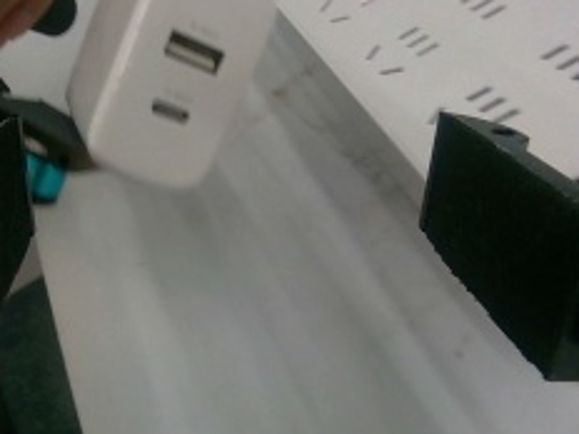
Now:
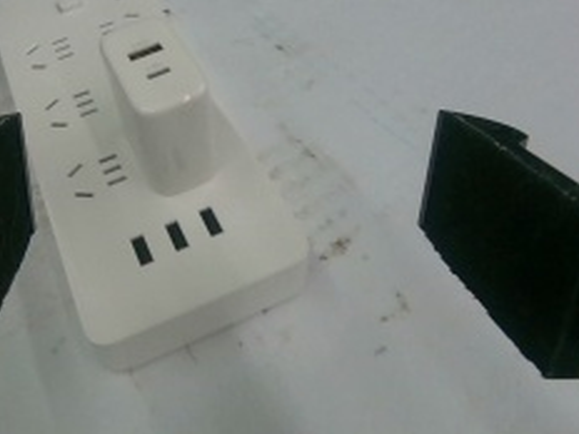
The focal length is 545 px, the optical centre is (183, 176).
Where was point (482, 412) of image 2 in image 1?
out of view
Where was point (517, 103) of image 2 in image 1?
out of view
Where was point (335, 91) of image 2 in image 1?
out of view
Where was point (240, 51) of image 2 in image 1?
out of view
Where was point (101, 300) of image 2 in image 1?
hidden
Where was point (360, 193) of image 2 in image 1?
out of view
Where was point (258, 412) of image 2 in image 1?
out of view
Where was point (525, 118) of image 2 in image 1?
out of view
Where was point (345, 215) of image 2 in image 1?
out of view
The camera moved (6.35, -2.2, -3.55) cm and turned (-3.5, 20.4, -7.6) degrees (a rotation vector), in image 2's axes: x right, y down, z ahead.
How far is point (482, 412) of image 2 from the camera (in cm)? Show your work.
In image 1: out of view, so can't triangulate
Estimated depth ≈ 18.4 cm
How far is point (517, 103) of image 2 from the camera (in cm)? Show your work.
In image 1: out of view, so can't triangulate
Estimated depth ≈ 25.9 cm
